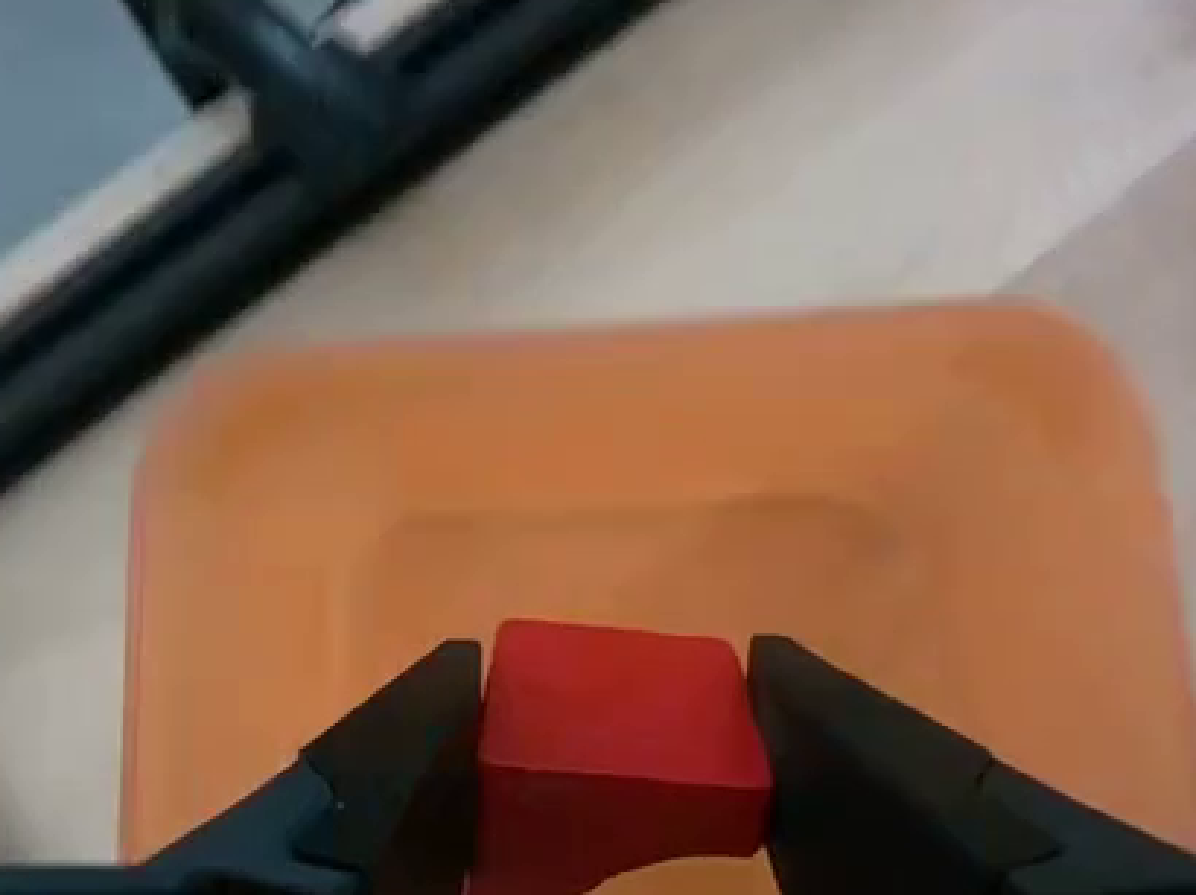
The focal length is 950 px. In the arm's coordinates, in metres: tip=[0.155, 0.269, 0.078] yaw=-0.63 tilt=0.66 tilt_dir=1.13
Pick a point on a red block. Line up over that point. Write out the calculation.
Red block: at (625, 776)
Spot straight below the gripper: (614, 678)
Gap right in the image ≈ 0.002 m
Gap up in the image ≈ -0.012 m
Image right, in the arm's axes = (cos(yaw), sin(yaw)) = (cos(-0.63), sin(-0.63)) = (0.808, -0.589)
Image up, in the arm's axes = (-sin(yaw), cos(yaw)) = (0.589, 0.808)
Move = gap right × image right + gap up × image up = 0.002 × (0.808, -0.589) + (-0.012) × (0.589, 0.808) = (-0.005, -0.011) m
Goal = tip + move = (0.155, 0.269) + (-0.005, -0.011) = (0.150, 0.258) m
Length of the move = √((-0.005)² + (-0.011)²) = 0.012 m
Lined up before the move (within 0.02 m)? 0.012 < 0.02, so yes
